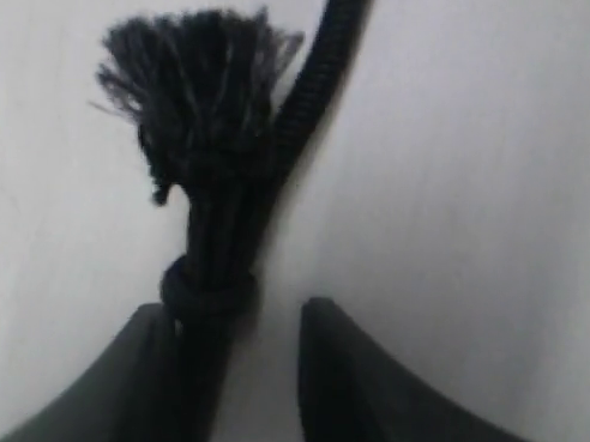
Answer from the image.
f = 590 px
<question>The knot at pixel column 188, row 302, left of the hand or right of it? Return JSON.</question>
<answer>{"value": "left"}</answer>
